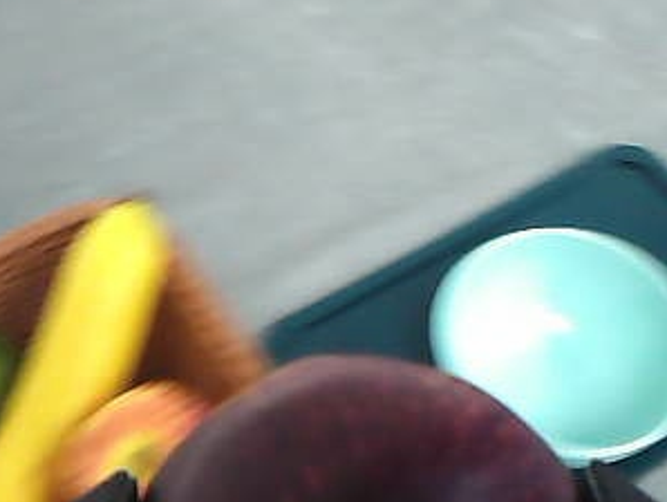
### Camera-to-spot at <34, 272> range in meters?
0.493 m

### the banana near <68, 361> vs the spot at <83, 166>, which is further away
The spot at <83, 166>

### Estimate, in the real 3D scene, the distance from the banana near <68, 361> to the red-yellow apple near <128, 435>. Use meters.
0.053 m

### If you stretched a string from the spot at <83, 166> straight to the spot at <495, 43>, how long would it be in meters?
0.272 m

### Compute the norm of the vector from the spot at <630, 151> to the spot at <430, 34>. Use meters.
0.152 m

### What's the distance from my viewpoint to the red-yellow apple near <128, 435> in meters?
0.414 m

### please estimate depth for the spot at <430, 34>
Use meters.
0.662 m

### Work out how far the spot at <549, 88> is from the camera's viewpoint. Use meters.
0.636 m

